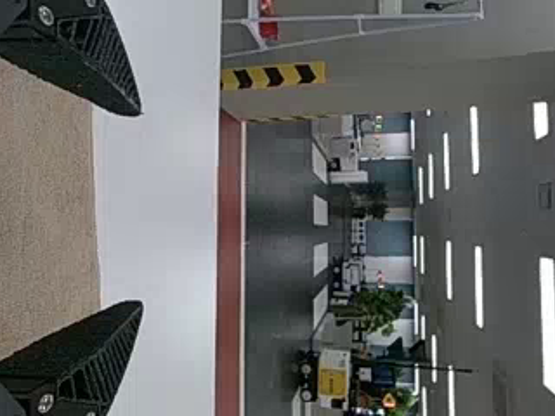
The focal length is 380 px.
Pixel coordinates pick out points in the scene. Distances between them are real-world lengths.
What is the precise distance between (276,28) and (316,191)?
513.9 centimetres

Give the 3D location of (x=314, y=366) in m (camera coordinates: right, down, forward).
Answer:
(0.543, 2.302, 5.441)

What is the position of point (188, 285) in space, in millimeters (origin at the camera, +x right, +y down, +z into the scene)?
(-128, 111, 544)

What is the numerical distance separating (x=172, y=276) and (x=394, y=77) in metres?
1.993

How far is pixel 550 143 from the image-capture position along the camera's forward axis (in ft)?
11.184

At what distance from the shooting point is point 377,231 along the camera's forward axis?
1120.5 centimetres

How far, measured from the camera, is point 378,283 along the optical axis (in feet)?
36.522

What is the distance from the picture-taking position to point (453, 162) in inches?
301.76

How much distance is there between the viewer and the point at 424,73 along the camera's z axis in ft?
6.844

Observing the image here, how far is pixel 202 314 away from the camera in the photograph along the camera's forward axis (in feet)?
1.917

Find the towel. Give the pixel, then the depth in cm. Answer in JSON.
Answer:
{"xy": [37, 208], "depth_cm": 28.9}

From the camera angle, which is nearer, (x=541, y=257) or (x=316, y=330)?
(x=541, y=257)

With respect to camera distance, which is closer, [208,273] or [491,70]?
[208,273]

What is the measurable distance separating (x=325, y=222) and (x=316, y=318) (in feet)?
7.111

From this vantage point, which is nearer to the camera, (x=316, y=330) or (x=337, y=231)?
(x=316, y=330)

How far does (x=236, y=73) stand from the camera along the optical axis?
225.0cm

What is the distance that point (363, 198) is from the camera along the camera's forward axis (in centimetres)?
1134.1

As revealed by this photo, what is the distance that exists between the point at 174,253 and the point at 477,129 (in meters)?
6.423
